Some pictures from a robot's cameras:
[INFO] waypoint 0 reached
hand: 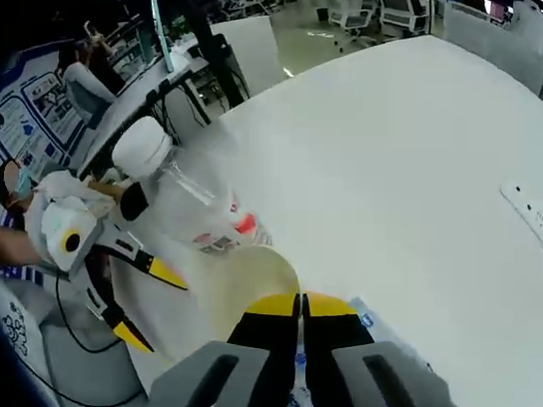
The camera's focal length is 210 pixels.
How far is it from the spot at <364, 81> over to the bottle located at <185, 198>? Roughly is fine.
15 inches
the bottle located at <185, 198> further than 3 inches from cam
yes
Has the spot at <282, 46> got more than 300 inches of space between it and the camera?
no
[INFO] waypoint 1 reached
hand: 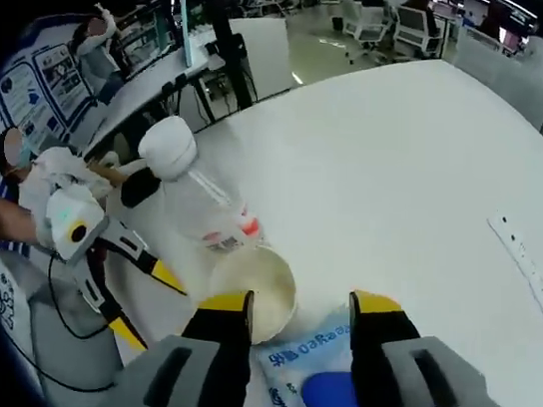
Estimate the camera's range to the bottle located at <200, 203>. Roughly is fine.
5 inches
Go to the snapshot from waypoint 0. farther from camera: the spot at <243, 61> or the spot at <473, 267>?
the spot at <243, 61>
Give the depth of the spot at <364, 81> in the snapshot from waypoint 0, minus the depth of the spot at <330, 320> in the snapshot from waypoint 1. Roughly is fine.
7 inches
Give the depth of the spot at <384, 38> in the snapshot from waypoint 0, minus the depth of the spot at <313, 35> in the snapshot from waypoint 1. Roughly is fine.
-41 inches
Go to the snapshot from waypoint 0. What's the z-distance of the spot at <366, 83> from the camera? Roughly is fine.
13 inches
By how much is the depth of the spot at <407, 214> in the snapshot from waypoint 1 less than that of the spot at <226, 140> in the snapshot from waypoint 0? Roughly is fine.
5 inches
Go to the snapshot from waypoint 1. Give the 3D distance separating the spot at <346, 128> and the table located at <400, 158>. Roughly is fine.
4 inches
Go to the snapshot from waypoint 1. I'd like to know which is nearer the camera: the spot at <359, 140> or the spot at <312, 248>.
the spot at <312, 248>
